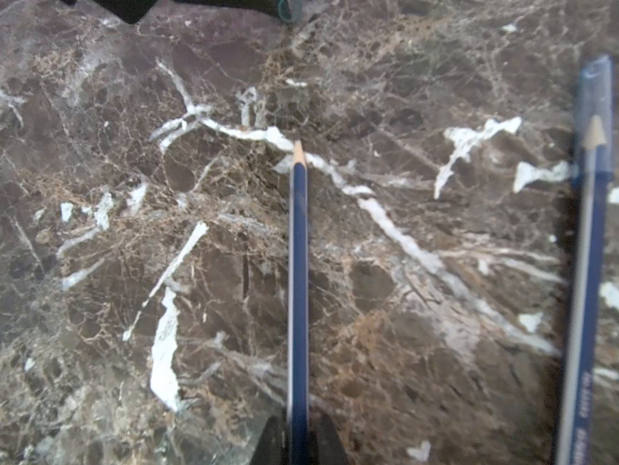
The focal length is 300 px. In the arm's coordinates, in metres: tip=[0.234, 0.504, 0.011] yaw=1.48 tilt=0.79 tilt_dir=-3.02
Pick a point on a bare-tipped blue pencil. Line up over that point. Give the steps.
Bare-tipped blue pencil: pixel (298, 274)
Going straight down, the gripper lands at: (298, 432)
Offset right in the image: about -0.001 m
Offset up in the image: about 0.050 m
Image right, in the arm's axes = (cos(yaw), sin(yaw)) = (cos(1.48), sin(1.48)) = (0.091, 0.996)
Image up, in the arm's axes = (-sin(yaw), cos(yaw)) = (-0.996, 0.091)
Move = offset right * image right + offset up * image up = -0.001 * (0.091, 0.996) + 0.050 * (-0.996, 0.091) = (-0.050, 0.004) m
Goal = tip + move = (0.234, 0.504) + (-0.050, 0.004) = (0.184, 0.508) m
Distance to move = sqrt((-0.050)^2 + 0.004^2) = 0.050 m
Lined up before moving (within 0.02 m)? 0.050 >= 0.02, so no
